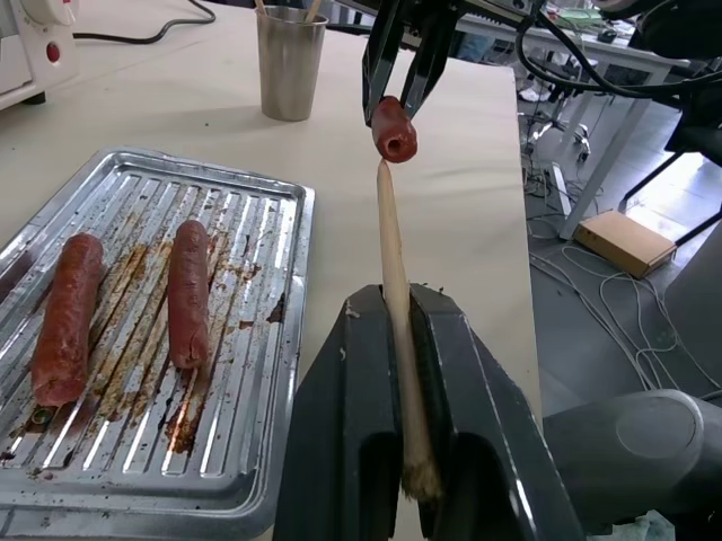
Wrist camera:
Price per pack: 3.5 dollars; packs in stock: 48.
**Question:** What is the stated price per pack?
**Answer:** 3.5 dollars

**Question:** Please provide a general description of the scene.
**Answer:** Two robotic grippers are working above a pale tabletop, one holding a pointed wooden stick and the other holding a reddish sausage near its tip. A ridged metal tray with browned residue lies to the left, and a metal cup containing sticks stands towards the back. Beyond the table, cables and a cardboard box are visible on the floor.

**Question:** Give me the depth of the tray near (271, 372). I need it in cm. Just the number.
**Answer:** 18.7

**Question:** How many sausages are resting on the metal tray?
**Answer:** There are two sausages resting on the metal tray.

**Question:** I'd like the distance from the camera to pixel (412, 362). I need it in cm. Just the number.
**Answer:** 7.4

**Question:** distance camera pixel (270, 167)
I need it in cm. Just the number.
**Answer:** 32.5

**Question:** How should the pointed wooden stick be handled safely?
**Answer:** It should be gripped firmly along its shaft, with the sharp tip kept directed away from people.

